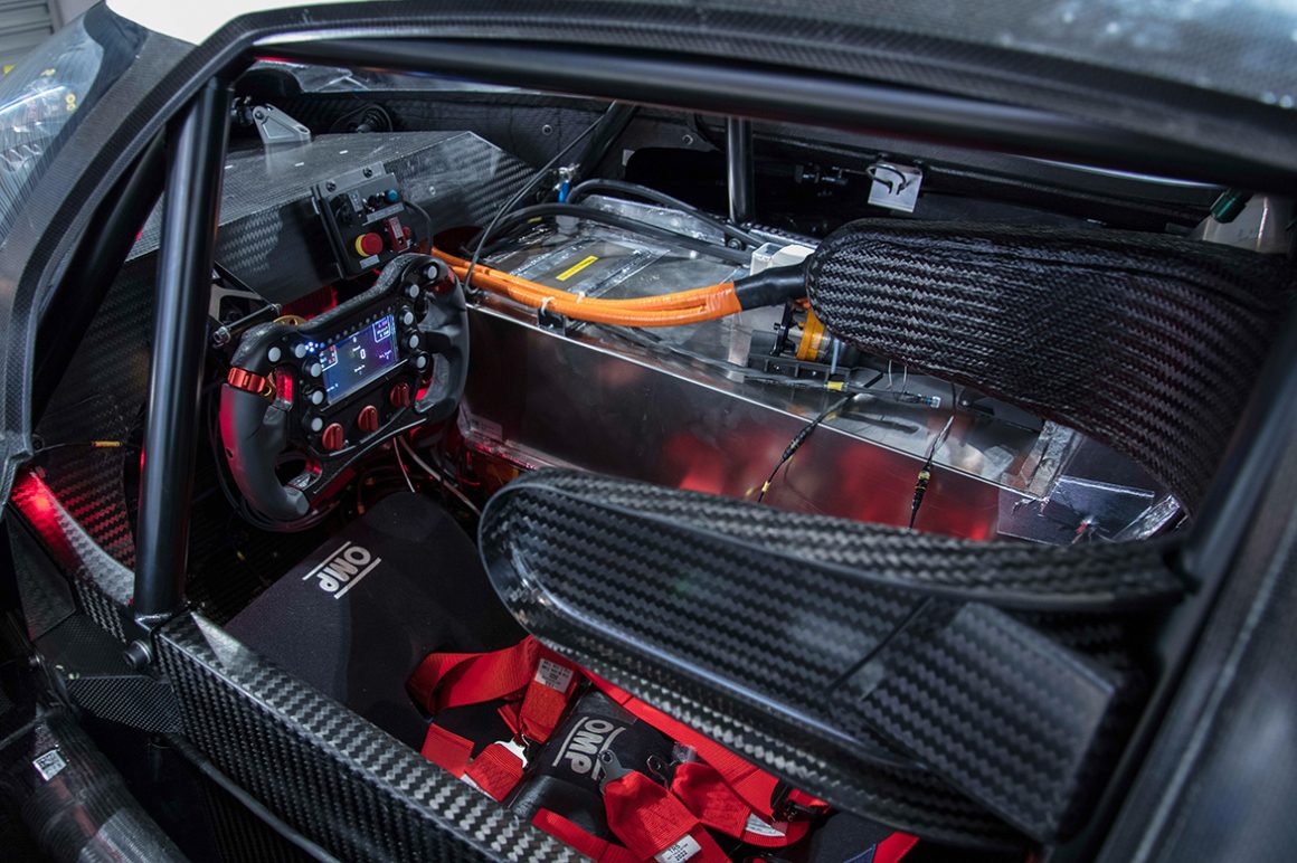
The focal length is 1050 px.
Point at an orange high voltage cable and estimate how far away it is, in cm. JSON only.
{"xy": [607, 309], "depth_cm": 113.8}
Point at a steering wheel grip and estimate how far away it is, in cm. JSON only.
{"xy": [258, 453], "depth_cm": 97.8}
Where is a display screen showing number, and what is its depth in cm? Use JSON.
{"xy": [359, 358], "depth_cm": 106.4}
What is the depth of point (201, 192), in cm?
73.6
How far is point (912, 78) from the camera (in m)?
0.52
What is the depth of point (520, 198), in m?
1.37
